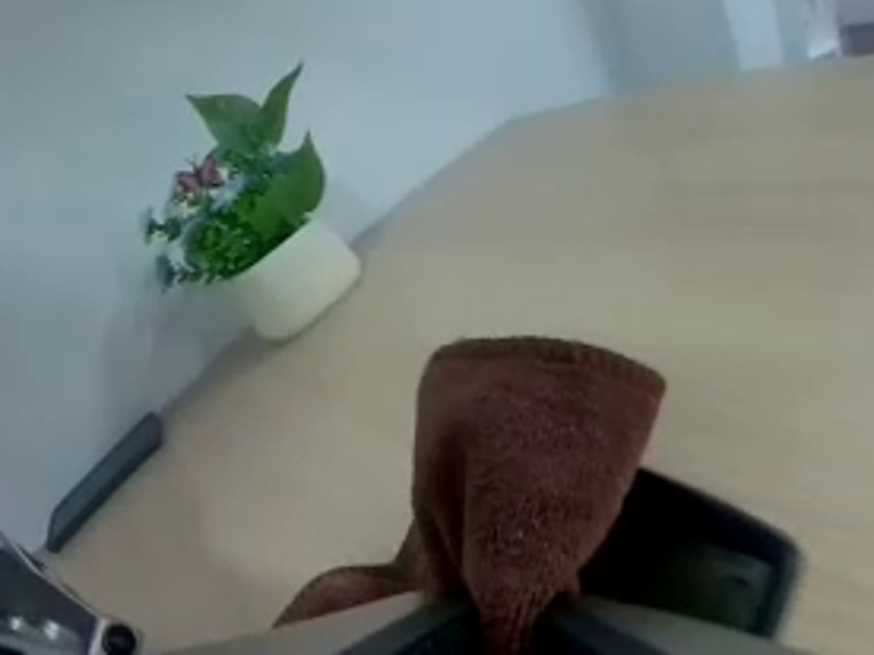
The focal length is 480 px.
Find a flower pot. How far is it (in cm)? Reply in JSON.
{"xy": [308, 270], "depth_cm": 42.5}
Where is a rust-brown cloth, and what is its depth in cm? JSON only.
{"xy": [533, 431], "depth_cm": 10.4}
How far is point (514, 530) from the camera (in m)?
0.098
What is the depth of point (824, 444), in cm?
15.3
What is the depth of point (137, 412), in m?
0.438
